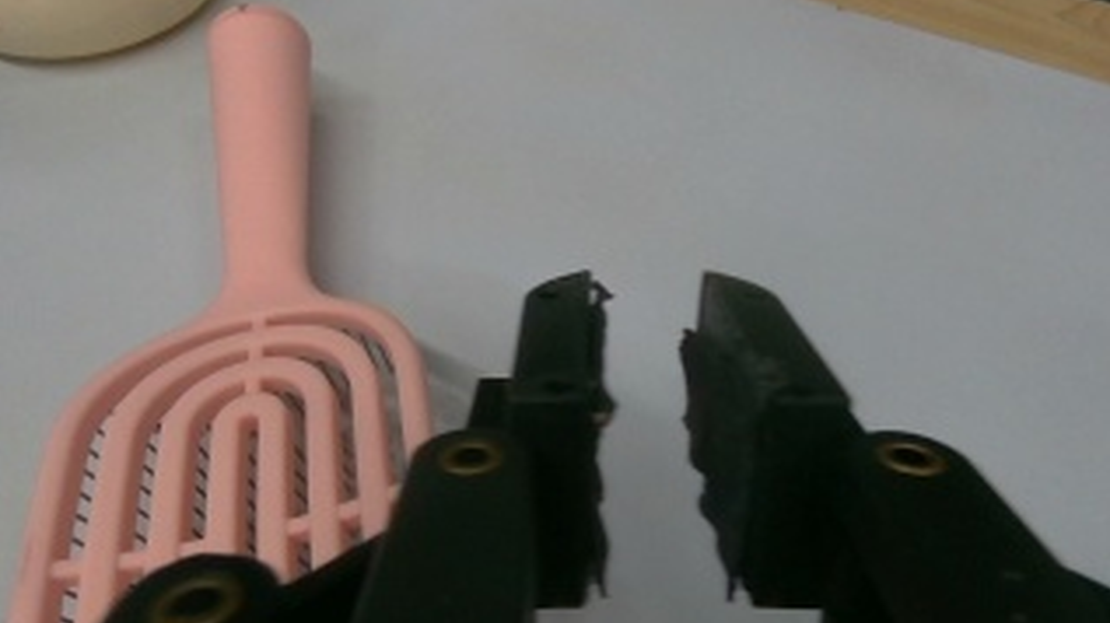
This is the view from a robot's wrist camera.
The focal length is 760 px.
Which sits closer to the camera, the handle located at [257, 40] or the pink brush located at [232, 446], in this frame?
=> Looks like the pink brush.
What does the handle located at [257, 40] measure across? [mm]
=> I'd say 23 millimeters.
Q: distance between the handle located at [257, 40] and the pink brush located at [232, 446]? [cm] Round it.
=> 13 centimeters
